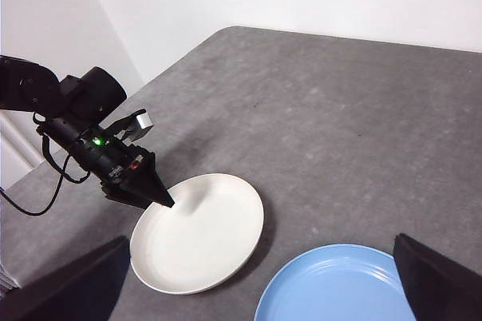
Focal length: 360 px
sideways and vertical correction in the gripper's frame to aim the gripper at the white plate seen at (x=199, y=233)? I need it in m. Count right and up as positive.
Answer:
-0.09, -0.22
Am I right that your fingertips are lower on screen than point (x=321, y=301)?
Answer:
no
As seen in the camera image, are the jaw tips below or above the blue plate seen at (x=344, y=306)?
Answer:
above
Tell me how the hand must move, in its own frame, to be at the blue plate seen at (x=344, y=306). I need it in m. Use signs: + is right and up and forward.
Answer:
+0.09, -0.23, +0.22
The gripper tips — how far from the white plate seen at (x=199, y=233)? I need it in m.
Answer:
0.42
